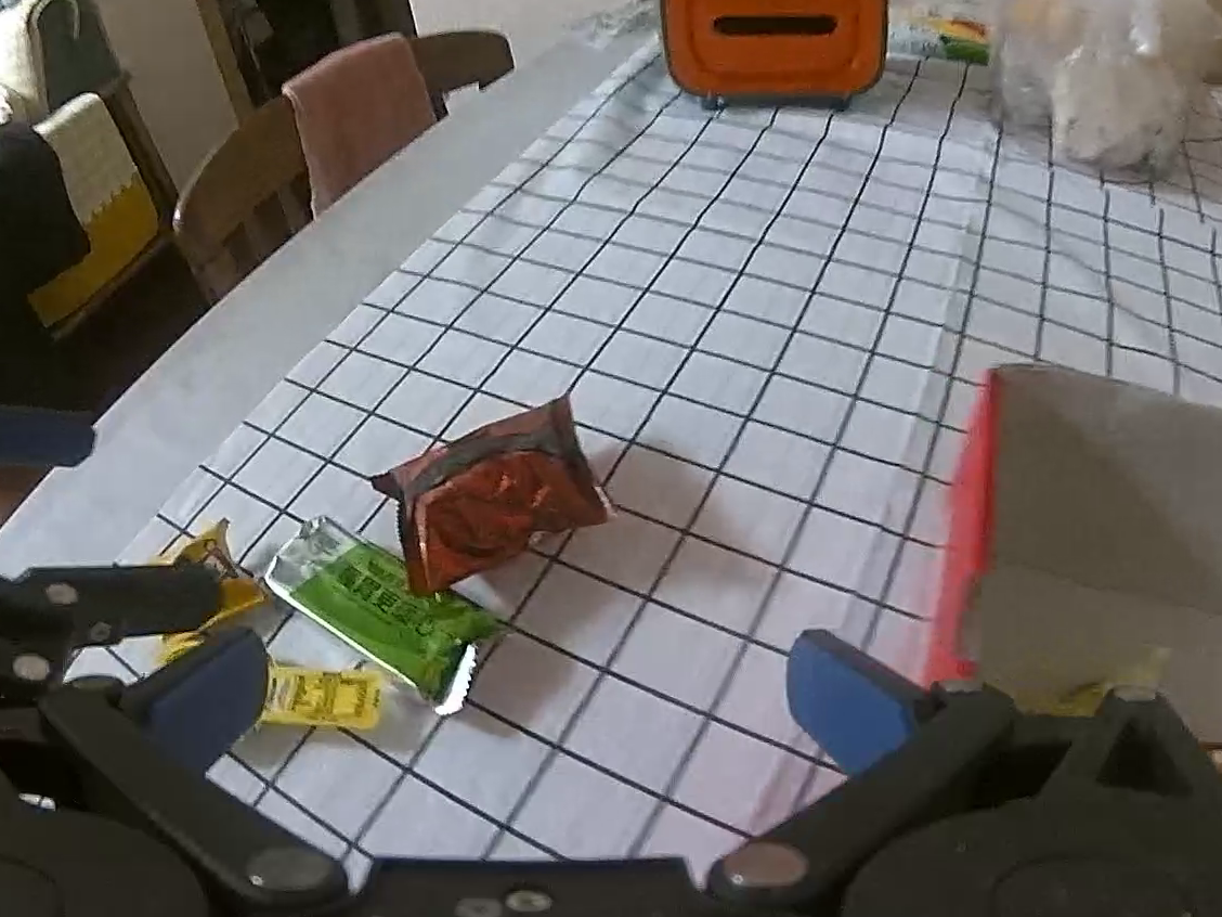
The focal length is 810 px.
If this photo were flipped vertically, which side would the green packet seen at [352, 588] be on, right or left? left
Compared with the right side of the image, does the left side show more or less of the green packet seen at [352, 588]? more
